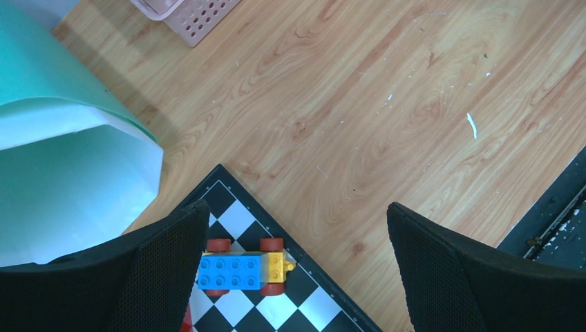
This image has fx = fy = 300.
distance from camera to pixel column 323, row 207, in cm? Maybe 37.7 cm.
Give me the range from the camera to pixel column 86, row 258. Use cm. The depth is 7.6 cm.
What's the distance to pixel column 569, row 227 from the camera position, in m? About 0.335 m from the camera.
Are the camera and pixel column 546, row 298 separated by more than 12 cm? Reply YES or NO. NO.
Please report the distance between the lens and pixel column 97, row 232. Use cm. That's 40.3 cm.
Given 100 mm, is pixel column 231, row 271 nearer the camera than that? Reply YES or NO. NO.
